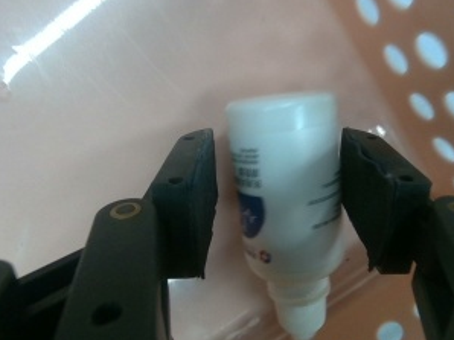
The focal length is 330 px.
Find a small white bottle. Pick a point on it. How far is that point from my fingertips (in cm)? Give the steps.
Where the fingertips would meet: pixel (275, 163), depth ~ 10.8 cm
Small white bottle: pixel (284, 125), depth ~ 8.7 cm
Ahead = object depth - fingertip depth = 8.7 - 10.8 = -2.1 cm
Right of the fingertips ~ 0.1 cm
Down from the fingertips ~ -0.9 cm
Total distance = sqrt(ahead**2 + right**2 + down**2) = sqrt((-2.1)**2 + 0.1**2 + (-0.9)**2) = 2.3 cm
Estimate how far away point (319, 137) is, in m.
0.089
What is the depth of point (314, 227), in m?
0.096
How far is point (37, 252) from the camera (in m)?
0.115
